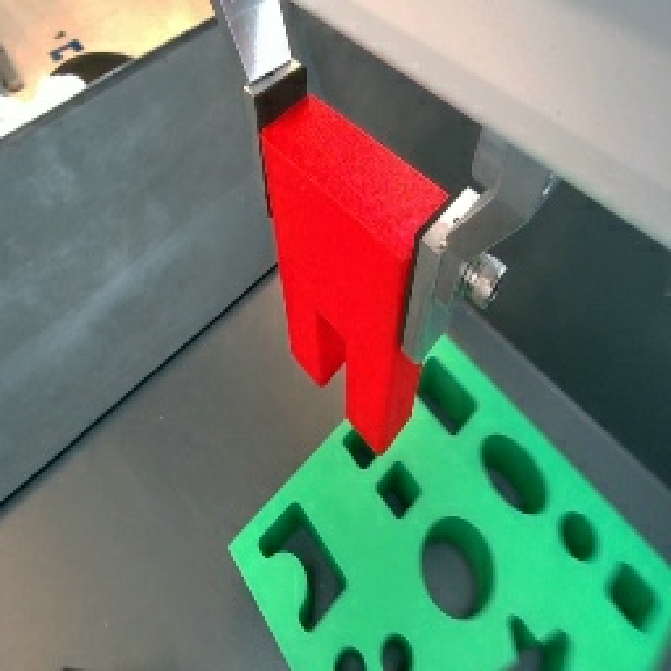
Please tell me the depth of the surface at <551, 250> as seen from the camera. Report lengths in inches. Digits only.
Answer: 14
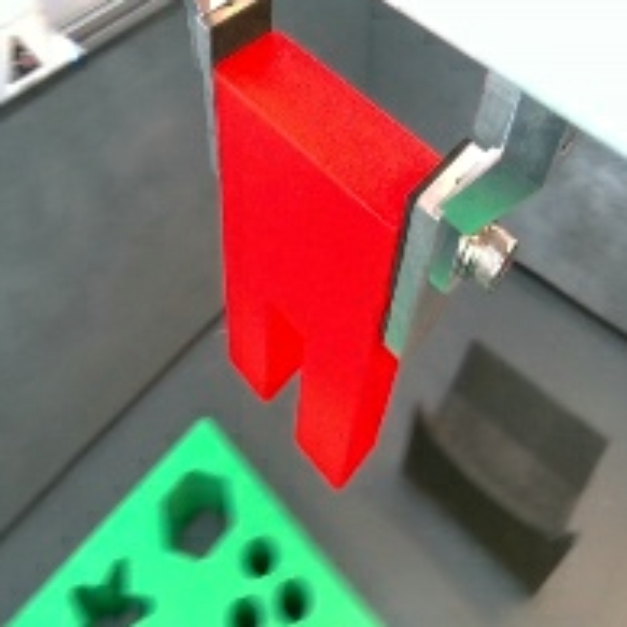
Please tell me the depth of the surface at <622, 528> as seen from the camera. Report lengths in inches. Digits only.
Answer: 16
